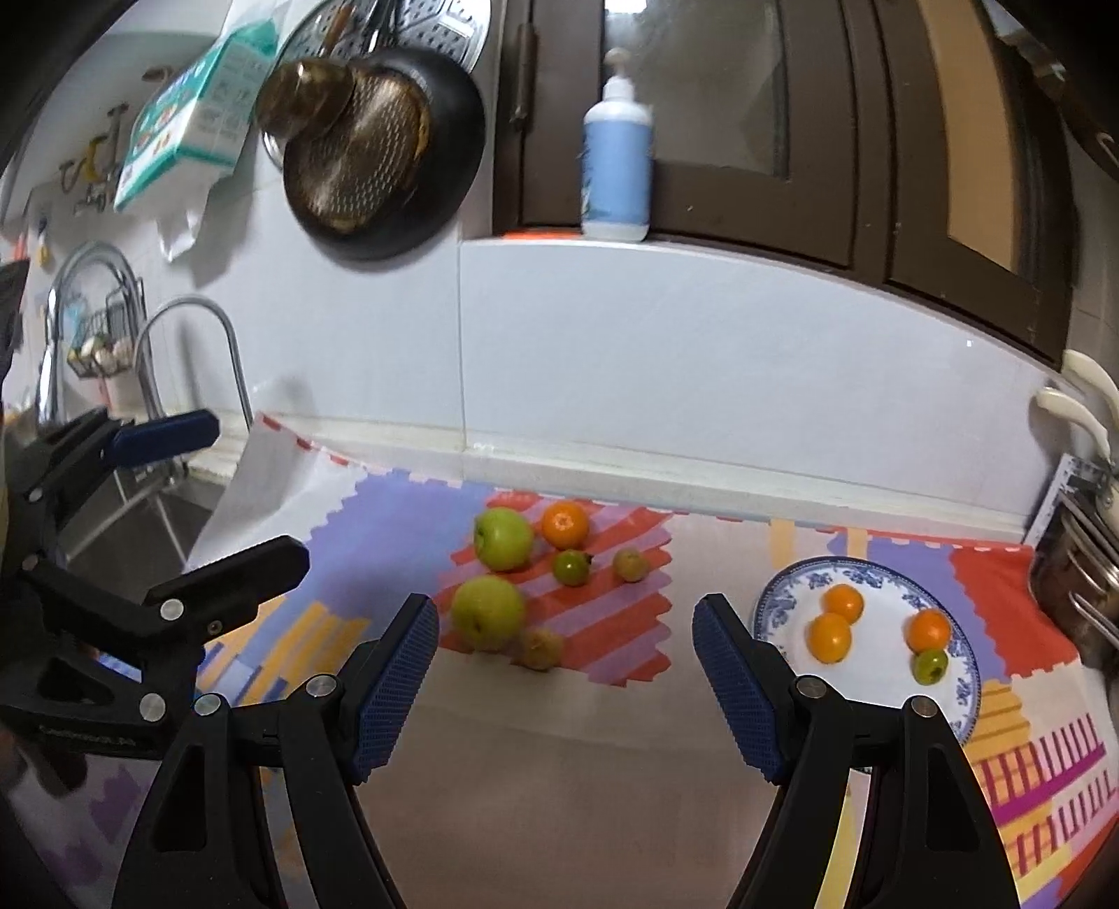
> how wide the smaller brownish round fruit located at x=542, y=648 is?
about 2.6 centimetres
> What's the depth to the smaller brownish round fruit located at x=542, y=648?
about 25.0 centimetres
